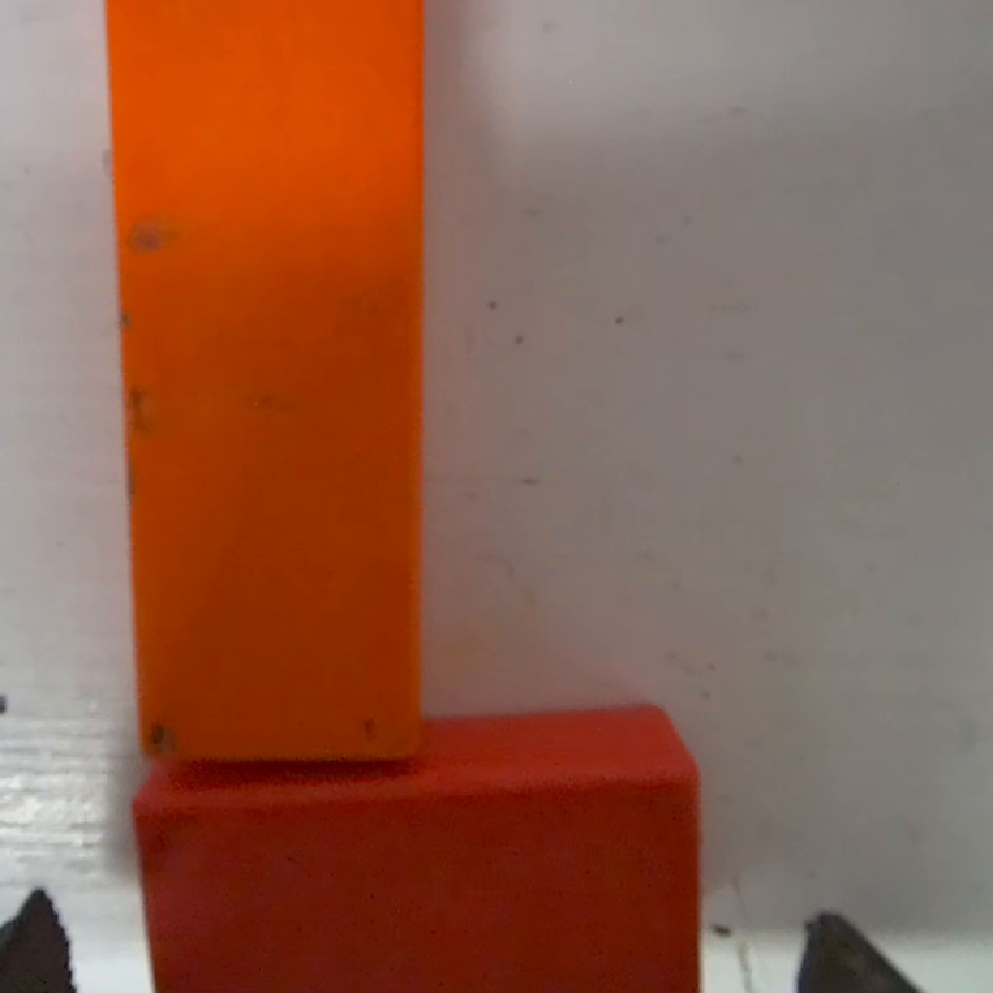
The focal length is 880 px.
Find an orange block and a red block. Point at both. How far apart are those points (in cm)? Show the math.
Orange block: pixel (267, 230), depth ≈ 8.4 cm
Red block: pixel (416, 882), depth ≈ 9.3 cm
Difference across the image ≈ 6.4 cm
Depth difference = 9.3 − 8.4 = 0.9 cm
Straight-line distance = √(difference across the image² + depth difference²) = √(6.4² + 0.9²) = 6.5 cm
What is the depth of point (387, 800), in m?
0.092
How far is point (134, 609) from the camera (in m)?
0.090
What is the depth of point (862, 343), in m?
0.100
